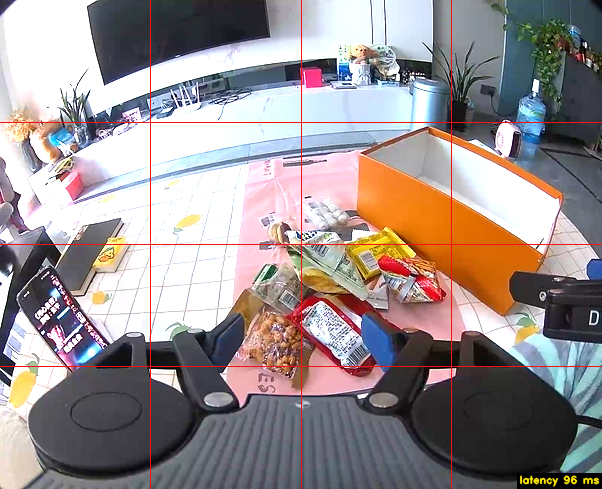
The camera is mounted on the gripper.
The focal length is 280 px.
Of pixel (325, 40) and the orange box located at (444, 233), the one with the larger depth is pixel (325, 40).
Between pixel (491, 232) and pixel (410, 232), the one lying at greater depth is pixel (410, 232).
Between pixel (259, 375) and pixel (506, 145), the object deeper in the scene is pixel (506, 145).
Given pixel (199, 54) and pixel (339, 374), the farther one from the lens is pixel (199, 54).
